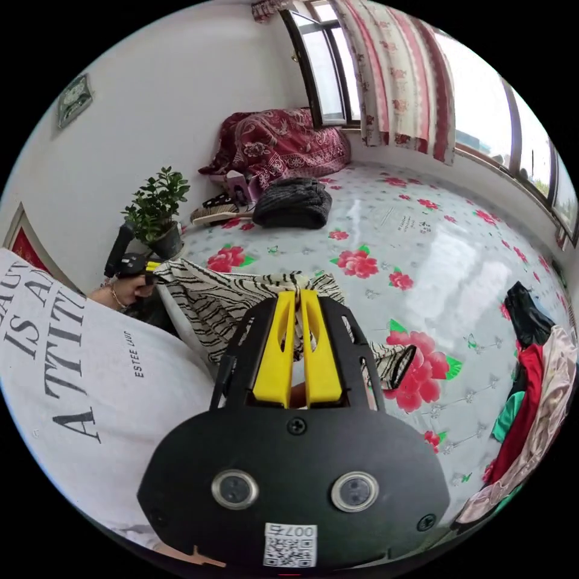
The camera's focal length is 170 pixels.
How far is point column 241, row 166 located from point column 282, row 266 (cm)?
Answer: 106.3
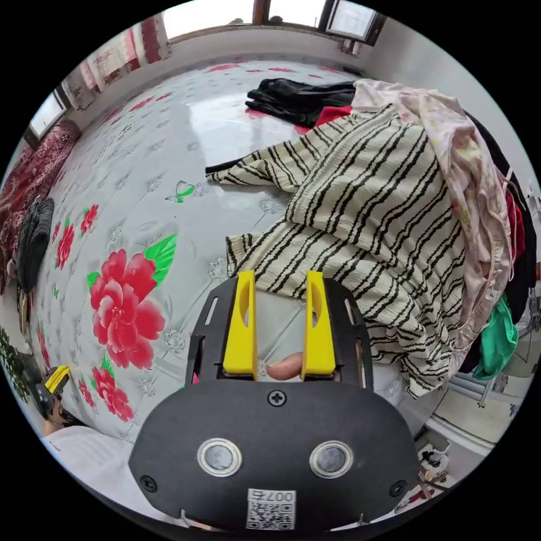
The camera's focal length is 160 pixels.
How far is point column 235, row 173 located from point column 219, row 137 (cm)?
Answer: 12.3
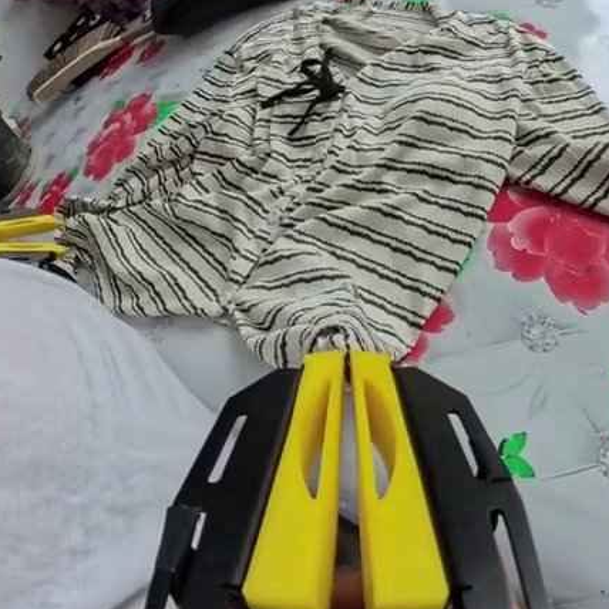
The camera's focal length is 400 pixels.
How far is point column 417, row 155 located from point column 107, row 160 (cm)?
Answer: 68.9
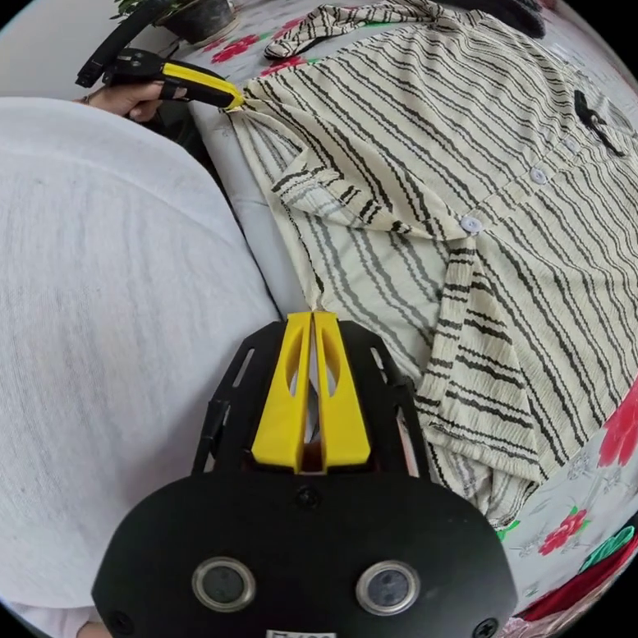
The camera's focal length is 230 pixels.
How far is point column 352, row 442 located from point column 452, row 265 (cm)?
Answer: 17.2
